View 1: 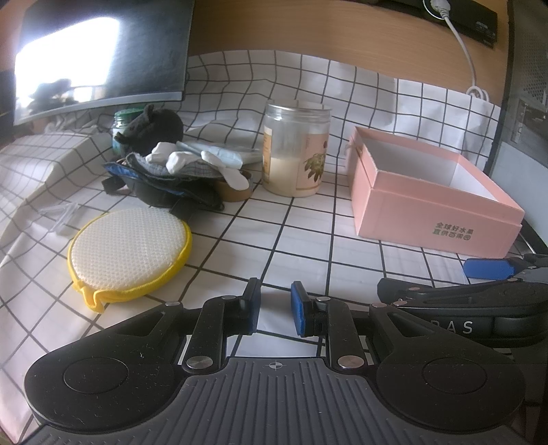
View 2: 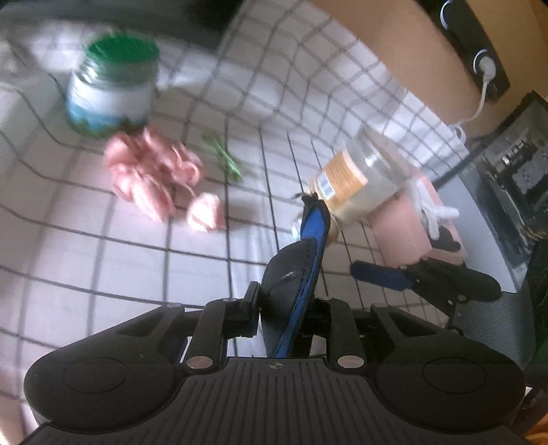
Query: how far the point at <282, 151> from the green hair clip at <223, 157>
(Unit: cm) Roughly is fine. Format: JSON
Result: {"answer_cm": 10}
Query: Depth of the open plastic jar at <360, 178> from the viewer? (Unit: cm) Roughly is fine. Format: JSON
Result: {"answer_cm": 24}
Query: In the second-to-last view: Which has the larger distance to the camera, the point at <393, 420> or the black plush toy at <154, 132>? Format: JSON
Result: {"answer": "black plush toy at <154, 132>"}
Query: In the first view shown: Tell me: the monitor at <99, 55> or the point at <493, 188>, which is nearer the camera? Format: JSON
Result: {"answer": "point at <493, 188>"}
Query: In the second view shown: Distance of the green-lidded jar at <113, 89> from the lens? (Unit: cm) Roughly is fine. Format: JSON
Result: {"answer_cm": 14}
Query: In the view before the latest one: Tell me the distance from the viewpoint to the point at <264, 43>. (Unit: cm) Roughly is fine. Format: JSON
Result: {"answer_cm": 39}
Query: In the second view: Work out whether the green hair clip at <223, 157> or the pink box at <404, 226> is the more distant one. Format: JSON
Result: {"answer": "pink box"}
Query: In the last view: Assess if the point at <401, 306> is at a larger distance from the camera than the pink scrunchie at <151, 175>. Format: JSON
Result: {"answer": true}
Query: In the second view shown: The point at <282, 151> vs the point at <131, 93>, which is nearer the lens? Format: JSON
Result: {"answer": "point at <131, 93>"}
